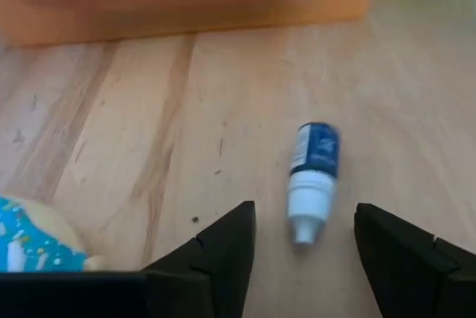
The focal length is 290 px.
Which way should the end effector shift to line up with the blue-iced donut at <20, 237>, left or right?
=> Left
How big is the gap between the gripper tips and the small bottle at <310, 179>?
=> Roughly 13 millimeters
